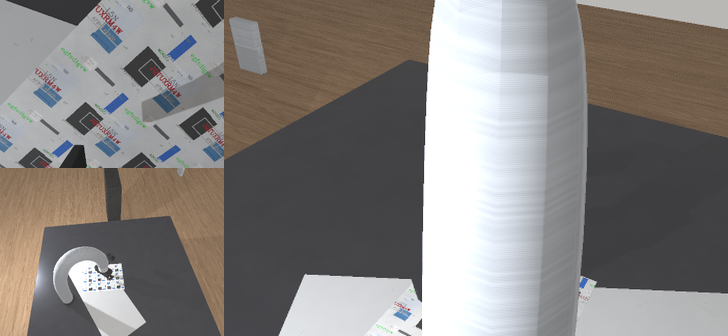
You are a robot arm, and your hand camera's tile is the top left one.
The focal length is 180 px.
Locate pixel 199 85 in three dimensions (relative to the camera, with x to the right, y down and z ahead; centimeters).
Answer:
(6.8, 0.1, 12.8)

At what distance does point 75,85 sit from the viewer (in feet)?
0.473

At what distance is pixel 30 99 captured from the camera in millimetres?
155

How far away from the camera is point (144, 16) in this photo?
116 millimetres

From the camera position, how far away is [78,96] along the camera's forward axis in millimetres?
147

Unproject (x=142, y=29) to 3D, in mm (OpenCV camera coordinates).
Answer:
(21, -38, 120)

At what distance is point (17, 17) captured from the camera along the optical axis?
132 mm

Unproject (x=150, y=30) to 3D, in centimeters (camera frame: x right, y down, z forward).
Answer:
(2.7, -3.8, 11.9)

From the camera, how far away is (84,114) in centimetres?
15.3

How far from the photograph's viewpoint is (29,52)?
14.0 centimetres

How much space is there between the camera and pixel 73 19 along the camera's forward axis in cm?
12.6

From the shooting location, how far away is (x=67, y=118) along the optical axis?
156 millimetres
